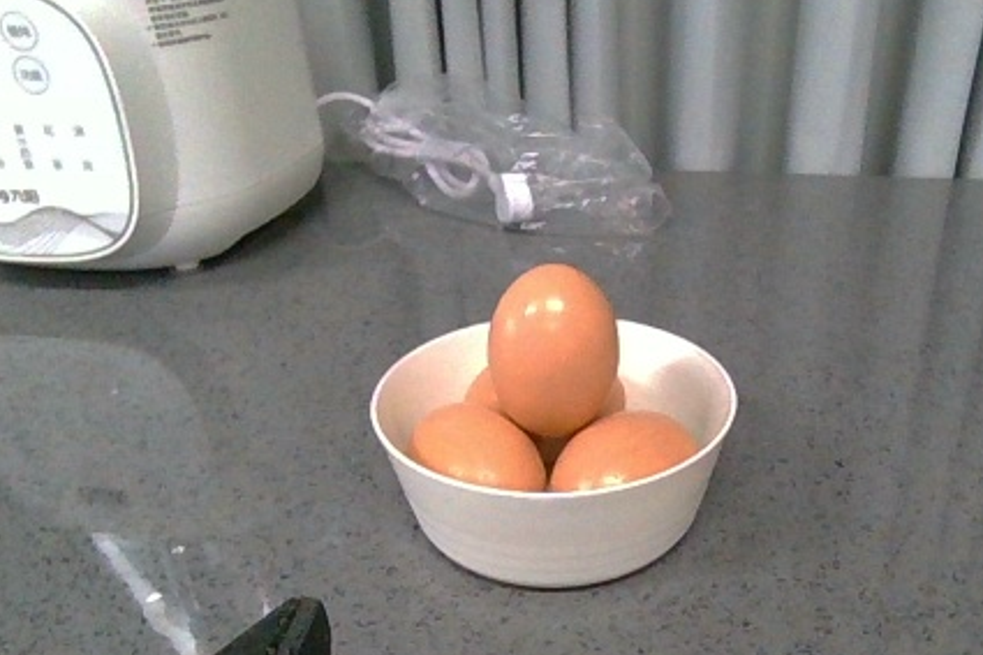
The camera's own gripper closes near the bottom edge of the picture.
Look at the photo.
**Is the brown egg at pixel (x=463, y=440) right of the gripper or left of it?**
Left, as far as I can tell.

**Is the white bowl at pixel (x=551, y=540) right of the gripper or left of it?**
Left, as far as I can tell.

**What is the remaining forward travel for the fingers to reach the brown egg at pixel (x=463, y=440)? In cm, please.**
Looks like 17.1 centimeters.

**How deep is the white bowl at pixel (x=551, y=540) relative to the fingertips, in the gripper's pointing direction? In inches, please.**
Around 5.6 inches forward.

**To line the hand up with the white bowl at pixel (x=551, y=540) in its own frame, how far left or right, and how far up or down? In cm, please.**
Move the gripper 2.6 centimeters left and 9.7 centimeters down.

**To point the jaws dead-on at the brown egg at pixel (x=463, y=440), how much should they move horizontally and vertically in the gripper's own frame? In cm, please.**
Aligning the claw with the brown egg at pixel (x=463, y=440) in the gripper frame takes 5.5 centimeters left and 8.0 centimeters down.

